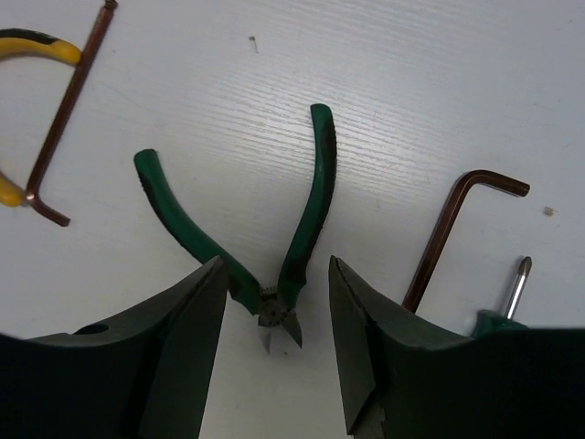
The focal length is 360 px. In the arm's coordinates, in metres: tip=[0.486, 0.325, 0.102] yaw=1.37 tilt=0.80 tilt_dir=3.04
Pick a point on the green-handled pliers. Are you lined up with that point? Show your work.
Green-handled pliers: at (272, 304)
Where the gripper would land if lowered straight down: (293, 242)
Gap right in the picture ≈ -0.012 m
Gap up in the picture ≈ -0.039 m
Picture right, in the arm's axes = (cos(yaw), sin(yaw)) = (cos(1.37), sin(1.37)) = (0.199, 0.980)
Picture up, in the arm's axes = (-sin(yaw), cos(yaw)) = (-0.980, 0.199)
Move = gap right × picture right + gap up × picture up = -0.012 × (0.199, 0.980) + (-0.039) × (-0.980, 0.199) = (0.036, -0.020) m
Target = tip + move = (0.486, 0.325) + (0.036, -0.020) = (0.522, 0.305) m
Length of the move = √(0.036² + (-0.020)²) = 0.041 m
Lined up (within 0.02 m)? 0.041 ≥ 0.02, so no
